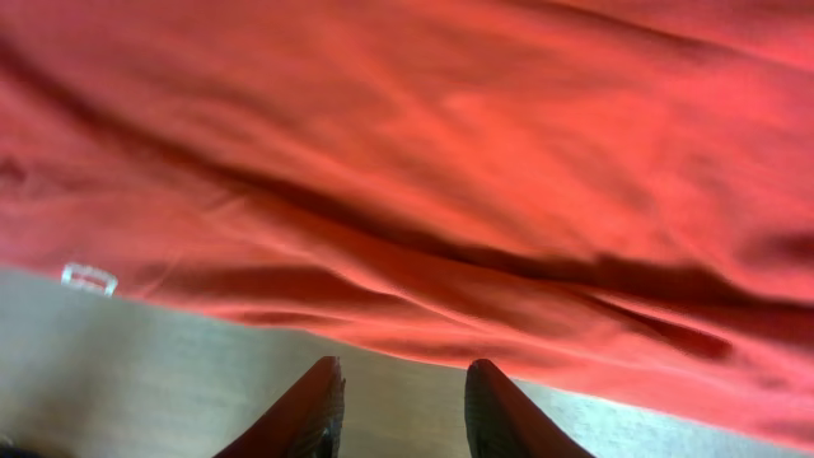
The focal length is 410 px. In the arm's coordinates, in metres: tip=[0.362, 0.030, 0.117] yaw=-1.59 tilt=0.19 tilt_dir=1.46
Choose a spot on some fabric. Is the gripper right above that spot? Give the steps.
Fabric: pixel (450, 182)
Spot straight below the gripper: (451, 199)
Error right in the image ≈ 0.000 m
Error up in the image ≈ 0.009 m
Image right, in the arm's axes = (cos(yaw), sin(yaw)) = (cos(-1.59), sin(-1.59)) = (-0.019, -1.000)
Image up, in the arm's axes = (-sin(yaw), cos(yaw)) = (1.000, -0.019)
Move = error right × image right + error up × image up = 0.000 × (-0.019, -1.000) + 0.009 × (1.000, -0.019) = (0.009, 0.000) m
Target = tip + move = (0.362, 0.030) + (0.009, 0.000) = (0.371, 0.030) m
Length of the move = √(0.009² + 0.000²) = 0.009 m
Lined up (within 0.02 m)? 0.009 < 0.02, so yes
